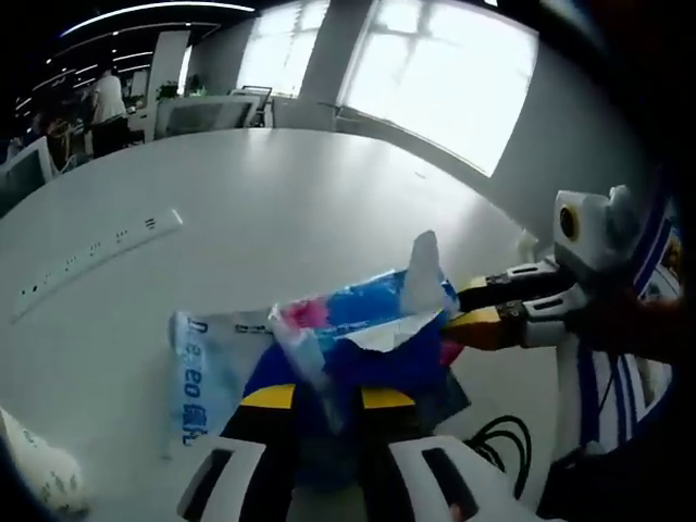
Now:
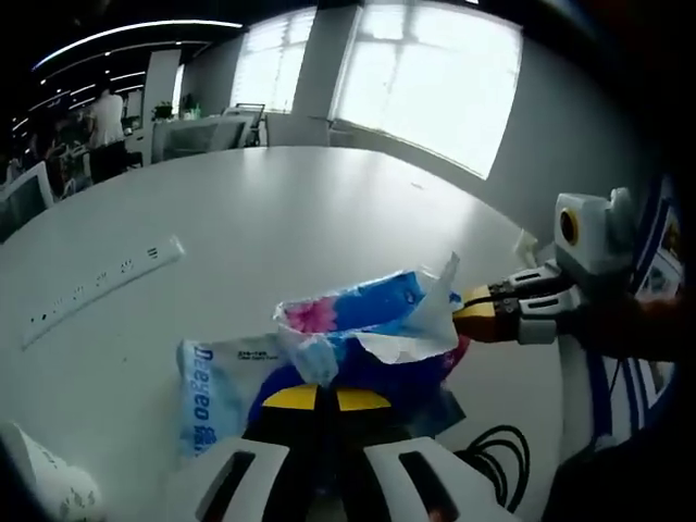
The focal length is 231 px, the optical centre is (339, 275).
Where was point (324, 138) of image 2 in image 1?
[330, 124]
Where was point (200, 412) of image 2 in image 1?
[191, 389]
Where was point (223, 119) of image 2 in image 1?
[229, 99]
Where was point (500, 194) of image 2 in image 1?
[504, 191]
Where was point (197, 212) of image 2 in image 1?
[197, 188]
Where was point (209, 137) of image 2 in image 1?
[214, 116]
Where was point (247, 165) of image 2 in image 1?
[250, 146]
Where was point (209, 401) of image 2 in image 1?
[201, 377]
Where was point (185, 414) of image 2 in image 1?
[174, 391]
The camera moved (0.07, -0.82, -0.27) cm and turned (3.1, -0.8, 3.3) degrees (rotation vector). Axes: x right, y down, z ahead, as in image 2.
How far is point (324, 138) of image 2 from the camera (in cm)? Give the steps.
Same point in image 1: (330, 124)
Lens distortion: too large to triangulate
Depth ≈ 135.7 cm
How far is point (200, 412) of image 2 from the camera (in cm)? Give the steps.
Same point in image 1: (191, 389)
Lens distortion: too large to triangulate
Depth ≈ 13.3 cm
